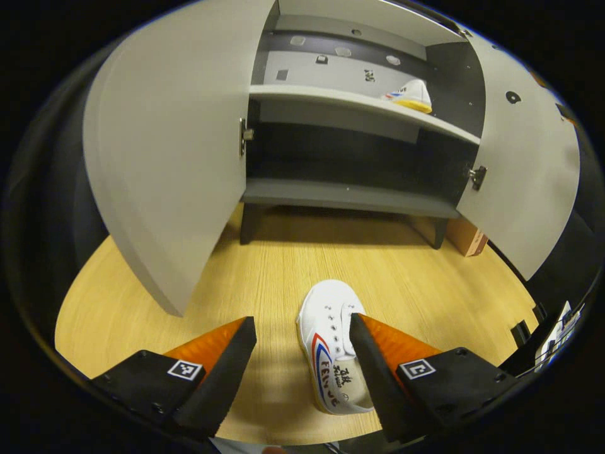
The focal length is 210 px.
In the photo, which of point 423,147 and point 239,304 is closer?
point 239,304

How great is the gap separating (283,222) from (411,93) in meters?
0.511

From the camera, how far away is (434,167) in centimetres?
49.3

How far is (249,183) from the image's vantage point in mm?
386

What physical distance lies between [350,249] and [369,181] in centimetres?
19.8

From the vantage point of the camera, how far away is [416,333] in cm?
25.6

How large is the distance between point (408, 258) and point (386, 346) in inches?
15.34

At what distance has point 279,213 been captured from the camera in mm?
553

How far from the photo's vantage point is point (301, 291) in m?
0.337

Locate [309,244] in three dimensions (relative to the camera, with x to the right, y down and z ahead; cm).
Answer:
(1.6, 4.6, 44.8)

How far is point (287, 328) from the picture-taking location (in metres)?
0.271

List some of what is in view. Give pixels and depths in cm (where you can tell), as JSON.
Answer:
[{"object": "brown box", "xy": [466, 236], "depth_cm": 43.2}, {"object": "shelved shoe", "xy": [411, 96]}, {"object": "white shoe", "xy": [331, 340], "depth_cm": 21.2}]

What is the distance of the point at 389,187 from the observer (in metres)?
0.453

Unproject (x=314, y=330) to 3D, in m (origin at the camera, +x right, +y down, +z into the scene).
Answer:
(0.016, 0.151, 0.228)

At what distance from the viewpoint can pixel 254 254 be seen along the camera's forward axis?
0.409 meters

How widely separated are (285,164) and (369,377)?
52.9 centimetres

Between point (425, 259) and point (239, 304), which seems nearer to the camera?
point (239, 304)

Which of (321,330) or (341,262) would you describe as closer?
(321,330)
